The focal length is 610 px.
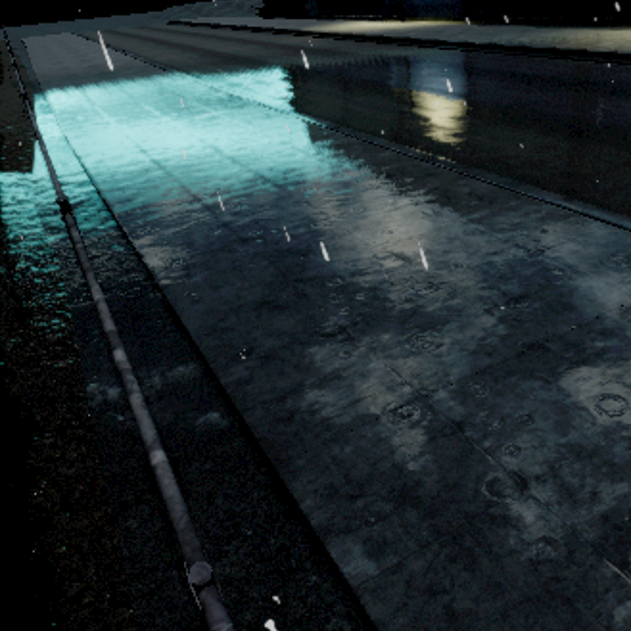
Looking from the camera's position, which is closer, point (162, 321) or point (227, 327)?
point (227, 327)

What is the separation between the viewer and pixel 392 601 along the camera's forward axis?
3.32 meters

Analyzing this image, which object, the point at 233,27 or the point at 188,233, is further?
the point at 233,27

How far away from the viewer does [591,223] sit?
7.22m

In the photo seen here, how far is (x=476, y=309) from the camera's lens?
5.84 meters

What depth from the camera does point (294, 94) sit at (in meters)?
20.3

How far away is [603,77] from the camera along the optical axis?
16895mm

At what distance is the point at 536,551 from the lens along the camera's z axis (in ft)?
11.1

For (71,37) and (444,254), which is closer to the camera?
(444,254)

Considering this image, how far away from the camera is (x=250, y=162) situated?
477 inches

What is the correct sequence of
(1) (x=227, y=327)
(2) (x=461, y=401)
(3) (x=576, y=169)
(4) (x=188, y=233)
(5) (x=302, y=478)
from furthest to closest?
1. (3) (x=576, y=169)
2. (4) (x=188, y=233)
3. (1) (x=227, y=327)
4. (2) (x=461, y=401)
5. (5) (x=302, y=478)

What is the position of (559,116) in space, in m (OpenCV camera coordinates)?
(5.65, -4.65, 13.43)

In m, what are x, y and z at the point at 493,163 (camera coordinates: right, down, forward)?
(3.29, -2.80, 10.83)

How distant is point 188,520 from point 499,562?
260 cm

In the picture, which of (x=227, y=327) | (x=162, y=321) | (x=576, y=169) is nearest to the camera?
(x=227, y=327)

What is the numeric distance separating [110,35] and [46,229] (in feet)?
213

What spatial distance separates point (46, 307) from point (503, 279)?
5216 mm

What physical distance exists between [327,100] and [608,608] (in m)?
17.7

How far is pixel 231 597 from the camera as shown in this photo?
149 inches

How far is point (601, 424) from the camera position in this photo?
4.15 metres

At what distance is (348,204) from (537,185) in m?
3.17

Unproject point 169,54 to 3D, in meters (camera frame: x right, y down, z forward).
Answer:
(-8.70, -16.05, 38.96)

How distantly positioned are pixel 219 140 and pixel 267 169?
10.5ft
